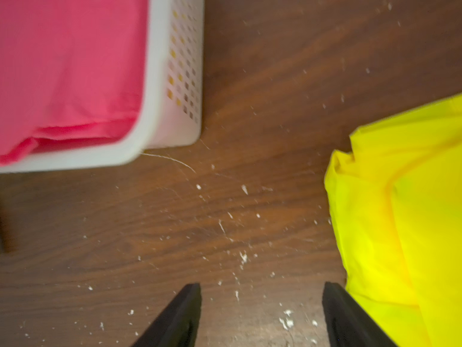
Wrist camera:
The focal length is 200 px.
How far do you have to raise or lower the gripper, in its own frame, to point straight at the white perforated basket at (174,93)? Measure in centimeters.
7 centimeters up.
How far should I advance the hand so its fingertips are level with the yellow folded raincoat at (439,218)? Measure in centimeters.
5 centimeters.
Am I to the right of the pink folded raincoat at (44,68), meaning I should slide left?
Yep.
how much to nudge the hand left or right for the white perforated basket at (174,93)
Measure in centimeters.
7 centimeters left.
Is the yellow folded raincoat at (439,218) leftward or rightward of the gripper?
Right.
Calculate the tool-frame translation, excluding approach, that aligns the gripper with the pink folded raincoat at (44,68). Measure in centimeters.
17 centimeters left / 9 centimeters up.
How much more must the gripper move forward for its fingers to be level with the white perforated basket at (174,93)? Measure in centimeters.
11 centimeters.
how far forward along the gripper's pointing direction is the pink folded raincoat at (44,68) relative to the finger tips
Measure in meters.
0.12 meters.
